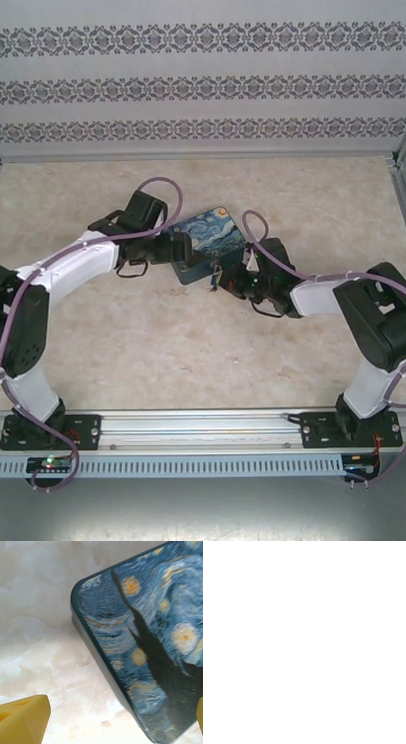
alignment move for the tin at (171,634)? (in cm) right 3.5; up 2.5
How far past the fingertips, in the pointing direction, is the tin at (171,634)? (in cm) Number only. 4.3
